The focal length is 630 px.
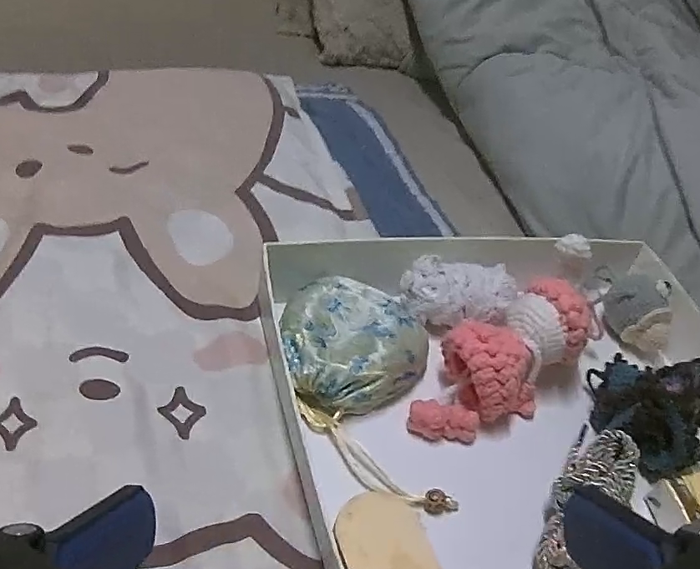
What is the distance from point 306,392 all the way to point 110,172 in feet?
0.880

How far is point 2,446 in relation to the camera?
28.9cm

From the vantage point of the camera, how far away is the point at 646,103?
57.4 cm

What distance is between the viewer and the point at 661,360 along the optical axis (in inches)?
17.50

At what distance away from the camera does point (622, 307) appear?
0.431 meters

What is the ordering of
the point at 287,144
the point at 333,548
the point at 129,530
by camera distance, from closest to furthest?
the point at 129,530 < the point at 333,548 < the point at 287,144

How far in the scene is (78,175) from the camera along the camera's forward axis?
468 millimetres

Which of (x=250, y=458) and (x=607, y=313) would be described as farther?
(x=607, y=313)

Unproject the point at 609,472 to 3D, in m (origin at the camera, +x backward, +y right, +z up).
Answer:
(-0.307, 0.142, -0.100)

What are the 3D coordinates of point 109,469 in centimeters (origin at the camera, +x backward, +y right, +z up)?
(-29.9, -12.7, -9.4)

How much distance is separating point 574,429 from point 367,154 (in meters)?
0.315

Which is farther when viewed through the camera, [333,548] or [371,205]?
[371,205]

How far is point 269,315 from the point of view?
0.356 metres

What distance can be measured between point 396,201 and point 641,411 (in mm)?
272

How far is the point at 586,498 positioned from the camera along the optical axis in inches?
4.83

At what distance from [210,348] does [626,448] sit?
9.94 inches

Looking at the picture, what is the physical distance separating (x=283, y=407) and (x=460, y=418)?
0.101 m

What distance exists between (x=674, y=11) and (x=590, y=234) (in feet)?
1.420

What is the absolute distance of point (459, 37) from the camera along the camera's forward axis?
2.200 feet

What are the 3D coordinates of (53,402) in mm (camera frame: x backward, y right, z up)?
(-319, -168, -63)

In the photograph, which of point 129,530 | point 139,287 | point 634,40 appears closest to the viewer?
point 129,530

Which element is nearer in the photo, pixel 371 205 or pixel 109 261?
pixel 109 261

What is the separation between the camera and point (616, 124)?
55.5 cm
